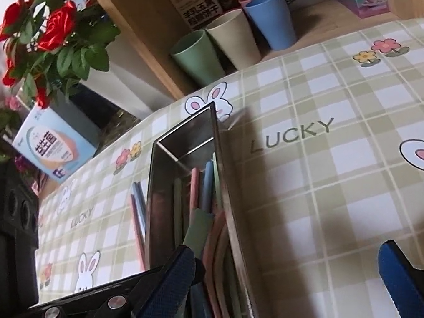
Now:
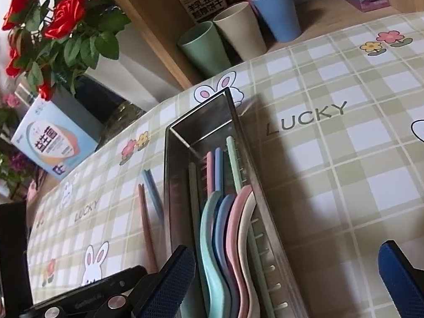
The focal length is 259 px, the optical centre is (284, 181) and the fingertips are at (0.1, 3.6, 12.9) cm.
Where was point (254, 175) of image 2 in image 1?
[229, 200]
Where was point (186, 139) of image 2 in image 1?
[173, 152]
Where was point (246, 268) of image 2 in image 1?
[221, 291]
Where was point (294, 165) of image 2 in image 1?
[274, 186]
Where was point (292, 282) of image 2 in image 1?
[261, 310]
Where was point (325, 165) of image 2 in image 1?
[305, 188]
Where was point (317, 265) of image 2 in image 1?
[289, 293]
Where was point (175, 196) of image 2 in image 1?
[159, 212]
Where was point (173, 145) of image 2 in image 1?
[159, 159]
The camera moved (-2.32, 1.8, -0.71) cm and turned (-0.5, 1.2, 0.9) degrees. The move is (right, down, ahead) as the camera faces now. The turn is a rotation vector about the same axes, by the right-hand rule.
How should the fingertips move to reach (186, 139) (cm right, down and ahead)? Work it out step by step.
Same point in image 1: (173, 152)
Lens distortion: too large to triangulate
Depth: about 31.6 cm
Right of the camera: about -12.7 cm
Down from the camera: about -5.5 cm
From the fingertips = (right, down, depth) - fingertips = (-12.7, -5.5, 31.6) - (0.1, 3.6, 12.9) = (-12.8, -9.1, 18.7) cm
Between the fingers? no
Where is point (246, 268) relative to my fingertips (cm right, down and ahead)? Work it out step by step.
Same point in image 1: (221, 291)
Lens distortion: too large to triangulate
Depth: about 18.0 cm
Right of the camera: about -2.7 cm
Down from the camera: about 6.4 cm
From the fingertips = (right, down, depth) - fingertips = (-2.7, 6.4, 18.0) - (0.1, 3.6, 12.9) = (-2.8, 2.8, 5.1) cm
Between the fingers? no
